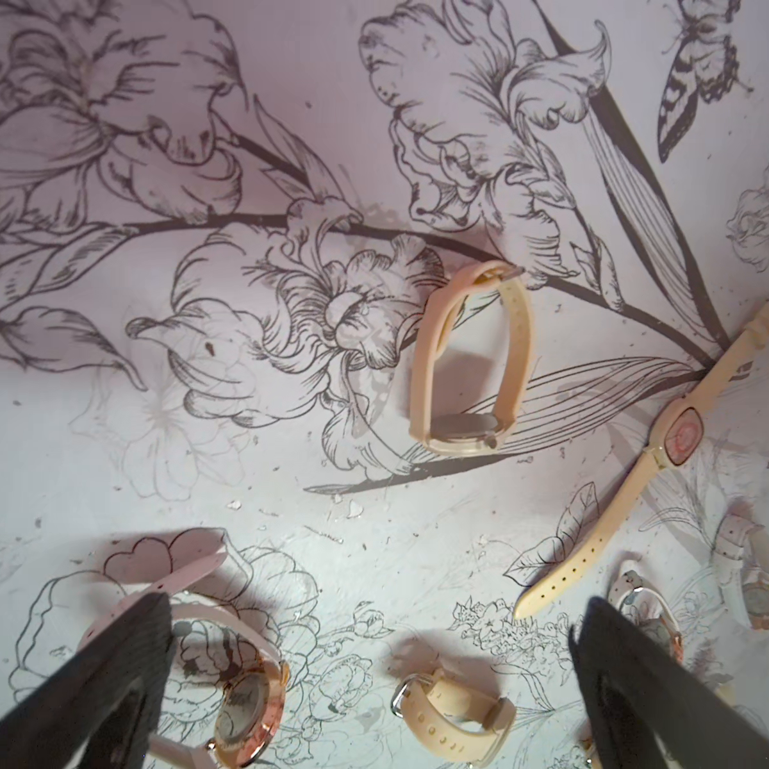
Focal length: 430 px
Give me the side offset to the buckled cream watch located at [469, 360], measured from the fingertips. 3.9 cm right
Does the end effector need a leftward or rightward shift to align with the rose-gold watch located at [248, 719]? left
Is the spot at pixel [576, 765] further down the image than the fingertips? yes
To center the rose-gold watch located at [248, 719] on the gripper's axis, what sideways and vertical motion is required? 4.5 cm left / 8.2 cm down
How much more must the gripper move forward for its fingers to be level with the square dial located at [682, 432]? approx. 13.6 cm
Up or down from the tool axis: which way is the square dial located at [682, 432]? down
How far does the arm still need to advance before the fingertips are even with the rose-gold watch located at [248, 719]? approx. 2.3 cm
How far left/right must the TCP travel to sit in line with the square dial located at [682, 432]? 16.8 cm right
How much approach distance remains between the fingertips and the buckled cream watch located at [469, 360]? approx. 10.5 cm
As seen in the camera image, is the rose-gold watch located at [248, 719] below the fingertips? yes
